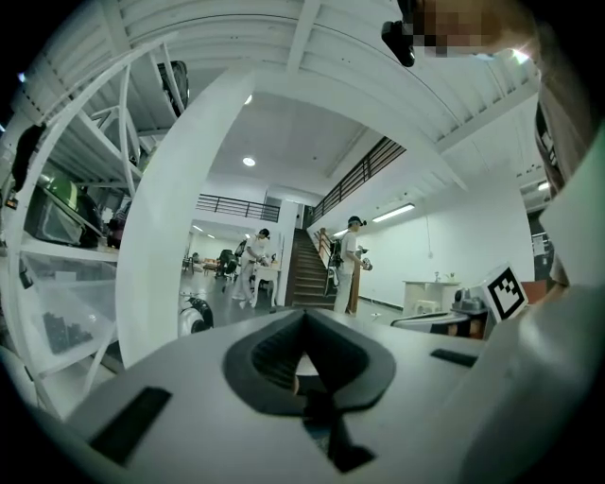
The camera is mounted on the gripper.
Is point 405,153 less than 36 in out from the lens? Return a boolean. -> false
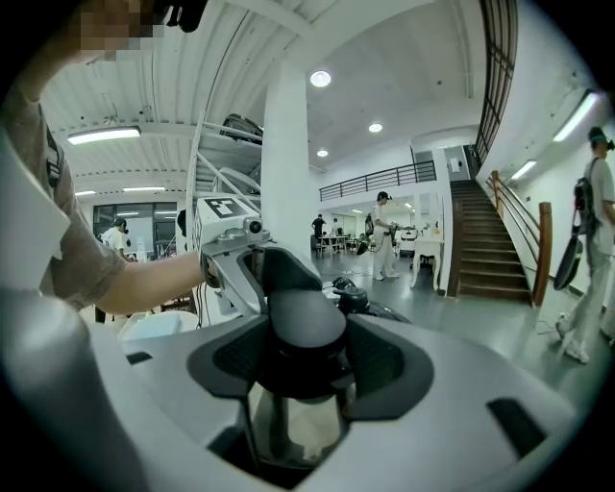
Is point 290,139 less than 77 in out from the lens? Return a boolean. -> true
